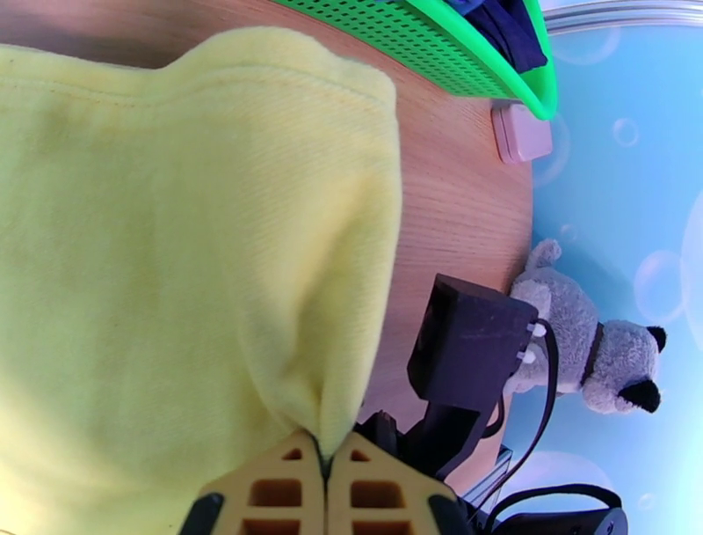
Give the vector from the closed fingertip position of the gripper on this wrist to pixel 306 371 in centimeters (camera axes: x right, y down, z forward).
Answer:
(-0.9, -2.3, 0.1)

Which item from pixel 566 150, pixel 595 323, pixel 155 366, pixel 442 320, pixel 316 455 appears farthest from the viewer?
pixel 566 150

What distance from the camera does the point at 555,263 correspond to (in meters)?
0.494

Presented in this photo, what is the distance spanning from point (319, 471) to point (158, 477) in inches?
5.16

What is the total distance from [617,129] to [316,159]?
557 millimetres

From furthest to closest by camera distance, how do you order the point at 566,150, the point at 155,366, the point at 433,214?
the point at 566,150, the point at 433,214, the point at 155,366

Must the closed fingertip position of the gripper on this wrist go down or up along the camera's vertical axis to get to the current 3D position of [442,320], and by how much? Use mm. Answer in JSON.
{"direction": "up", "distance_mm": 31}

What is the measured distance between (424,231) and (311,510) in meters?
0.254

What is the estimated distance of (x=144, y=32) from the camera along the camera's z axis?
0.498 ft

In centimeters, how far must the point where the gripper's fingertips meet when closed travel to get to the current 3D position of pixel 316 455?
1.6

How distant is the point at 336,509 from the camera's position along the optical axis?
0.190ft

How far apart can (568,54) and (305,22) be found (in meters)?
0.500

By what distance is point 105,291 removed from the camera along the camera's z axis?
14.5 cm

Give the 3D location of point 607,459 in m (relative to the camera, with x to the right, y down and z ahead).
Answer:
(0.460, 0.312, 0.403)

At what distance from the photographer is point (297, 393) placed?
0.089m

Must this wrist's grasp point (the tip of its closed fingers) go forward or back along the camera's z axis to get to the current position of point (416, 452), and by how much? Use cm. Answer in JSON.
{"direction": "forward", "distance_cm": 5.6}

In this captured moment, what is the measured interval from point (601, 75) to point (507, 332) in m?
0.559

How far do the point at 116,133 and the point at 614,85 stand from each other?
0.627 meters

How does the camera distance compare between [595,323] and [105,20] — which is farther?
[595,323]

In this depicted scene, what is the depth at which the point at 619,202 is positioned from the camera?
40.1cm

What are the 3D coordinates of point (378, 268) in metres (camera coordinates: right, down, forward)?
(0.011, -0.001, 0.087)

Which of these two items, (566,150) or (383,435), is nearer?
(383,435)

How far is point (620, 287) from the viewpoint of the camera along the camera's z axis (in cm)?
41.0

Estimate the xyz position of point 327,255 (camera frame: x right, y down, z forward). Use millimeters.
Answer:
(-1, -4, 92)

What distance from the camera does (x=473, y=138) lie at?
13.09 inches

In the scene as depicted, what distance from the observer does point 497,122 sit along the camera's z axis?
1.163 feet
